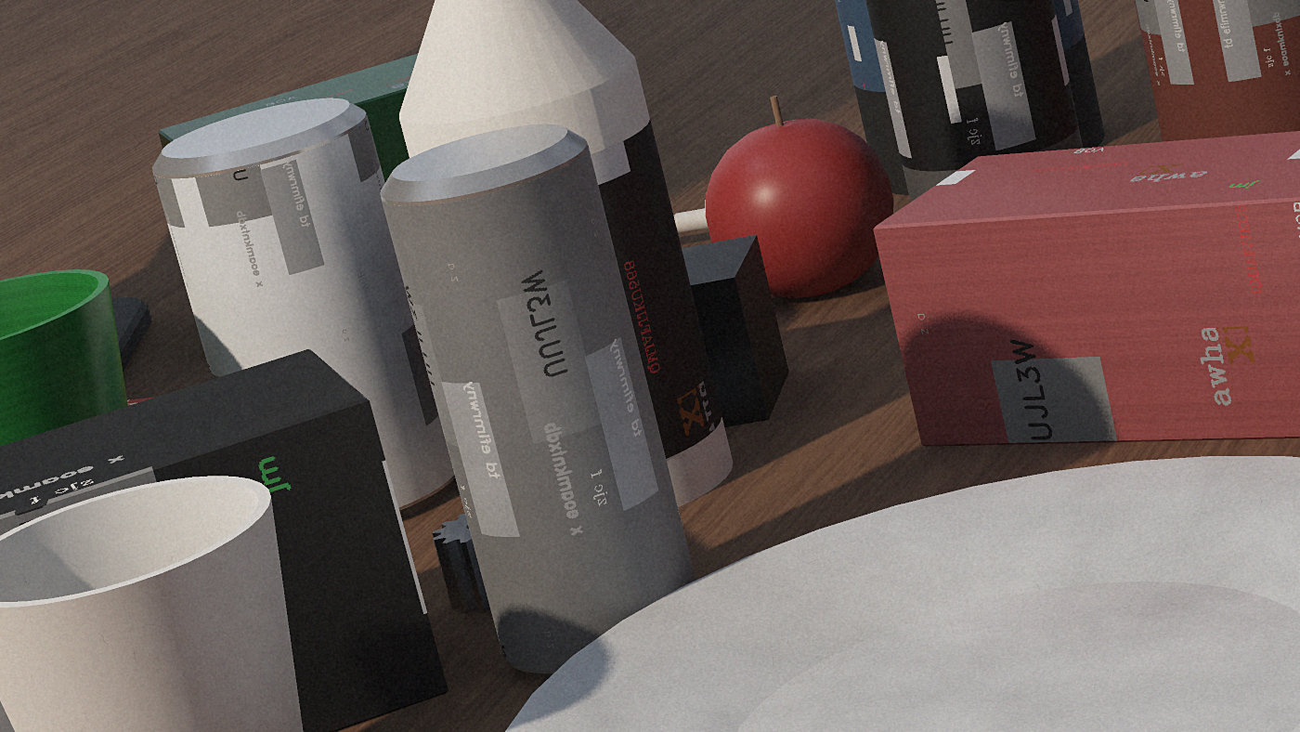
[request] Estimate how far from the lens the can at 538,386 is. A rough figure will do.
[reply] 0.82 m.
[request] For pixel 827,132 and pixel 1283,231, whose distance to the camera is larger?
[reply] Pixel 827,132.
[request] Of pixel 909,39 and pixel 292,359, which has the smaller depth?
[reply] Pixel 292,359.
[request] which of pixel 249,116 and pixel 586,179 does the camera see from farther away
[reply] Pixel 249,116.
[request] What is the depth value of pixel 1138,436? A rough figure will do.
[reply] 0.92 m.
